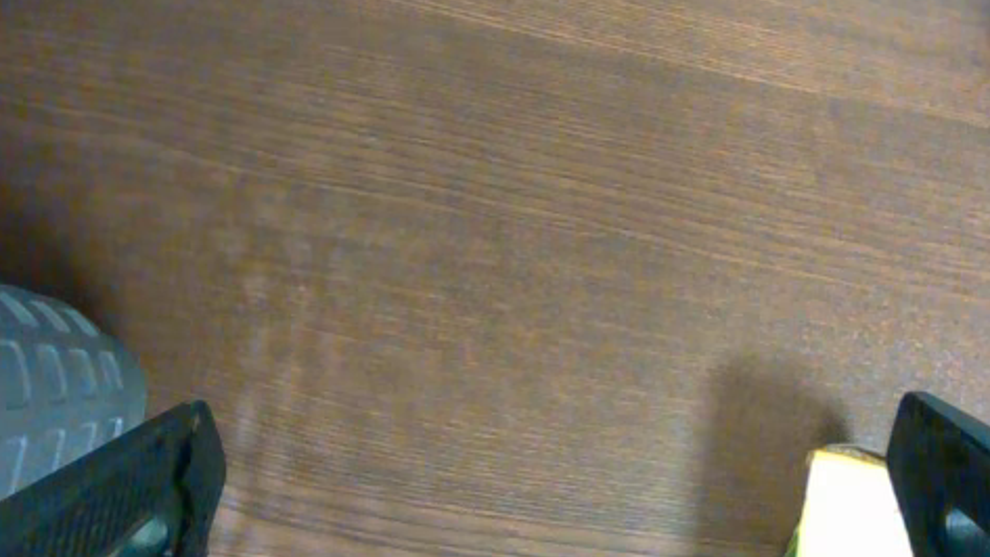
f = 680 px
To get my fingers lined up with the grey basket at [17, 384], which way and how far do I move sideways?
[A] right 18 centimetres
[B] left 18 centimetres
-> [B] left 18 centimetres
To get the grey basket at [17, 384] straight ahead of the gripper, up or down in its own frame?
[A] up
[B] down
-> [B] down
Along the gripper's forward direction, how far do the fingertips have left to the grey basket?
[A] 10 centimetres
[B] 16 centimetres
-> [A] 10 centimetres
